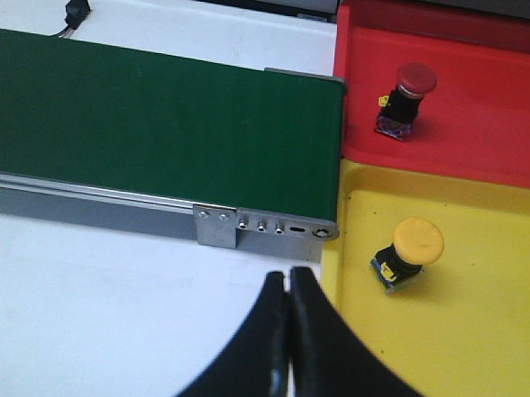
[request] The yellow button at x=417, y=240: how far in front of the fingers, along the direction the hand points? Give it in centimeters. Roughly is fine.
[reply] That'd be 20cm.
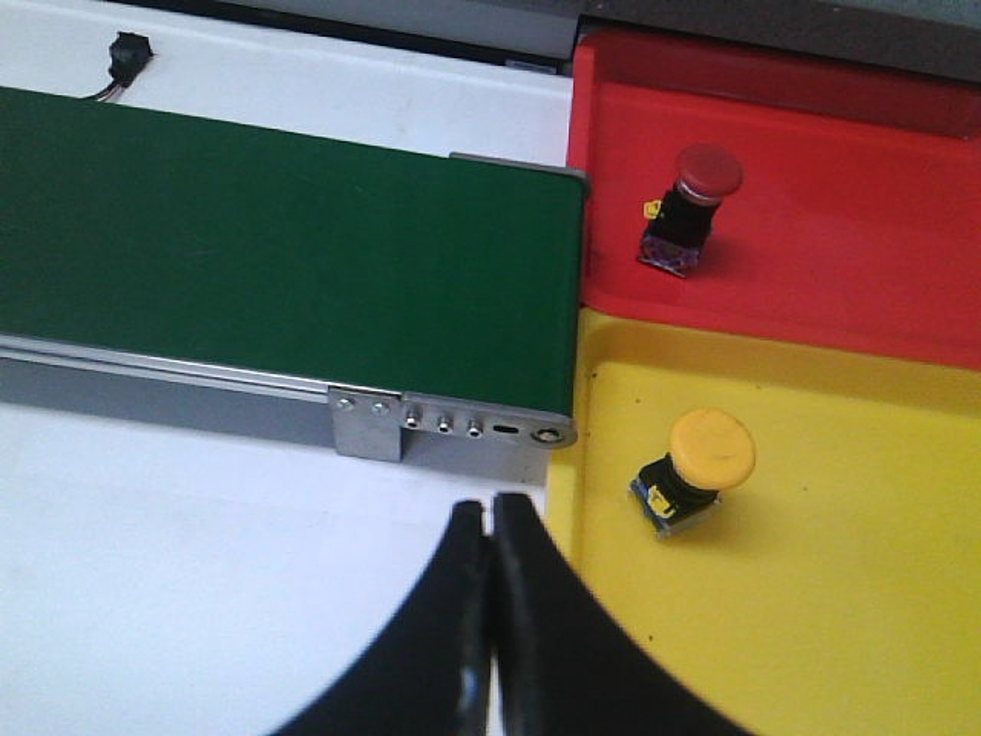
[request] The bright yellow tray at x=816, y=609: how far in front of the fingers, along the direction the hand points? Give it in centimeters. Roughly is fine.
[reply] That'd be 20cm.
